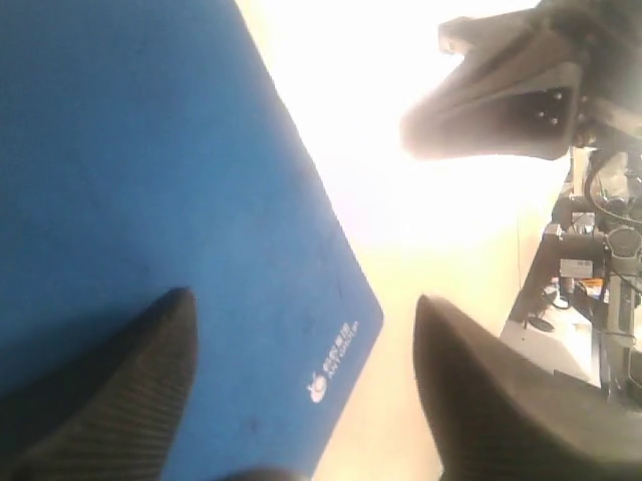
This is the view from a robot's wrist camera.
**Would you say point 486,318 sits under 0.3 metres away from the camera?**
No

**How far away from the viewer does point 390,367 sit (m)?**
0.326 metres

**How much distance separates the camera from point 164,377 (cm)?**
11.2 centimetres

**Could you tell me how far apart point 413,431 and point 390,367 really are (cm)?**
7.2 centimetres

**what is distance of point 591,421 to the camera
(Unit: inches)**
2.8 inches

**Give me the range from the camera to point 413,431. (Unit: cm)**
36.3 centimetres

